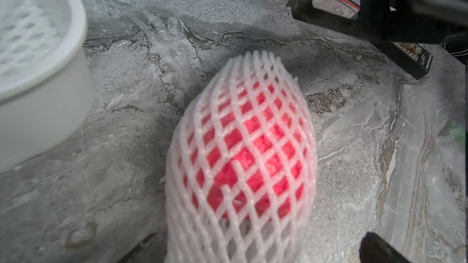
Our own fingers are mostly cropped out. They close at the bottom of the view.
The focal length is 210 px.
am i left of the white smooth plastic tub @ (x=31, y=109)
no
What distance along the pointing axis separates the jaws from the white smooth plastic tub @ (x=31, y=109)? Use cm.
2.3 cm
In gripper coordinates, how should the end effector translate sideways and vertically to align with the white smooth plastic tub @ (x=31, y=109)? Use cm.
10.4 cm to the left / 5.4 cm up
